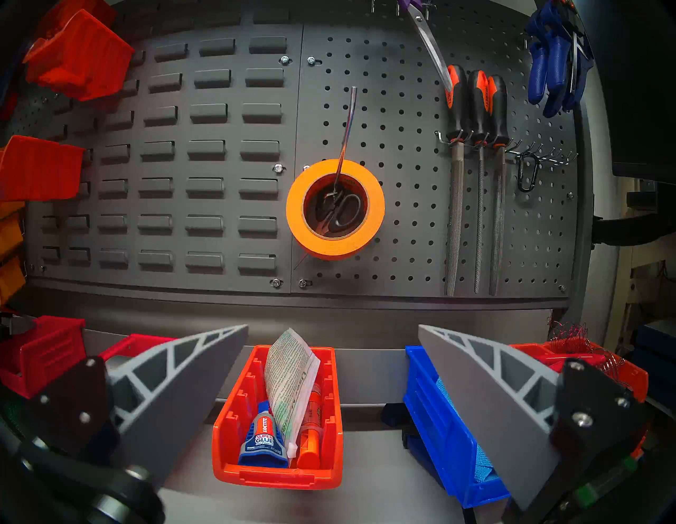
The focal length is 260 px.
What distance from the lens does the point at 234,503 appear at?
243 millimetres

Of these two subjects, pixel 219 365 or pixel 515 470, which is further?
pixel 219 365

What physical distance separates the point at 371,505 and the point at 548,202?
0.489 metres

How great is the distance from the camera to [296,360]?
0.849ft

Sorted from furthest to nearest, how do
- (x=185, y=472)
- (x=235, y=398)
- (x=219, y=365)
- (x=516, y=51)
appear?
(x=516, y=51) → (x=185, y=472) → (x=235, y=398) → (x=219, y=365)

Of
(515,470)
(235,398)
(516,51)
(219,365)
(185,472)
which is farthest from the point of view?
(516,51)

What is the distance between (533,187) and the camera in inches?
13.49

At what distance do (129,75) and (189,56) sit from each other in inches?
3.93

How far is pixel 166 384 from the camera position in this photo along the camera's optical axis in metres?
0.061

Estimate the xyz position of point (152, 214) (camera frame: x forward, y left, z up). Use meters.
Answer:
(0.327, 0.249, 0.062)

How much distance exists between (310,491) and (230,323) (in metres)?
0.297

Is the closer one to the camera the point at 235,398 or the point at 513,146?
the point at 235,398

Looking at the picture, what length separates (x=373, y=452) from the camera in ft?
1.113

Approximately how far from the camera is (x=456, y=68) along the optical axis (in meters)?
0.307

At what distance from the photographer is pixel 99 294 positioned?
1.113 feet

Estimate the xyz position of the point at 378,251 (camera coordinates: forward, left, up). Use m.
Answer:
(0.350, -0.061, 0.012)

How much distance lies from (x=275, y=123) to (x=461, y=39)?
1.017 ft

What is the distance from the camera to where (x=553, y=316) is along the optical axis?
0.400 metres

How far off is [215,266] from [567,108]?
0.509 m

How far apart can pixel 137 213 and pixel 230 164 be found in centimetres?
15.0

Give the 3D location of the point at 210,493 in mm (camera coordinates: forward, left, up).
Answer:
(250, 147, -279)

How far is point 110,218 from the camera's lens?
12.72 inches

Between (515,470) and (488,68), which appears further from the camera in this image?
(488,68)
